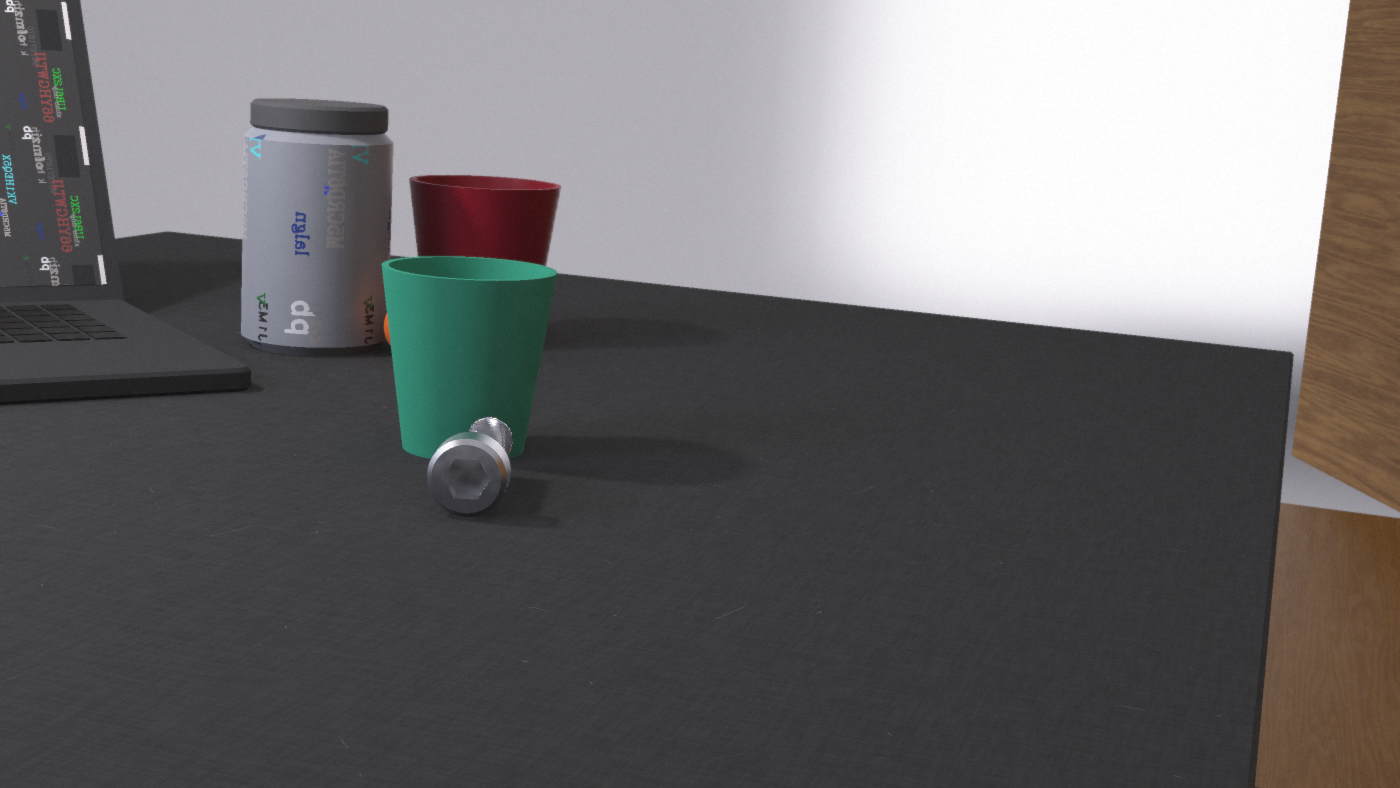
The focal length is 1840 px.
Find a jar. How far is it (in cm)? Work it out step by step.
Pixel: (315, 226)
Edge pixels: (312, 355), (320, 100)
Span in pixels = sqrt((320 - 312)**2 + (355 - 100)**2) = 255 px
Real span ~ 13.9 cm
Depth = focal length * real span / span in pixels = 1840 * 13.9 / 255 = 100.3 cm
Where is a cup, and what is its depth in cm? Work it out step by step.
Pixel: (465, 344)
Edge pixels: (392, 357), (540, 357)
Span in pixels = 540 - 392 = 148 px
Real span ~ 6.4 cm
Depth = focal length * real span / span in pixels = 1840 * 6.4 / 148 = 79.6 cm
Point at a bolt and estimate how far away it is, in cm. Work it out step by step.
Pixel: (472, 469)
Edge pixels: (466, 516), (471, 426)
Span in pixels = sqrt((471 - 466)**2 + (516 - 426)**2) = 90 px
Real span ~ 3.5 cm
Depth = focal length * real span / span in pixels = 1840 * 3.5 / 90 = 71.6 cm
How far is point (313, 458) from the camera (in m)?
0.787
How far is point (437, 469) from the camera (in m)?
0.704
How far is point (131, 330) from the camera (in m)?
0.993
